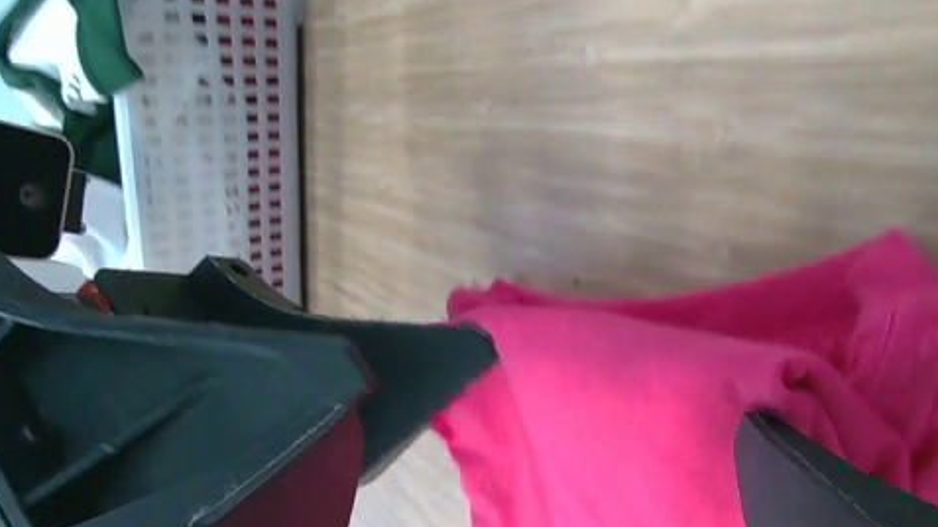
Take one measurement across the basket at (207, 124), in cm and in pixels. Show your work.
Actual size ≈ 10.1 cm
Edge pixels: (114, 106), (295, 102)
Size in the image = √((295 - 114)² + (106 - 102)²) = 181 px
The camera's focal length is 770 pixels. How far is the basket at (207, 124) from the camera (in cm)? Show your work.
Depth = focal length · actual size / size in the image = 770 · 10.1 / 181 = 43.0 cm
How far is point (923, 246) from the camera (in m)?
0.158
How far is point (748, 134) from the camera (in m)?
0.191
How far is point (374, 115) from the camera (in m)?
0.379
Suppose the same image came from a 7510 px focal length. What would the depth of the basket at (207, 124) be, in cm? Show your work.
Depth = focal length · actual size / size in the image = 7510 · 10.1 / 181 = 419.1 cm
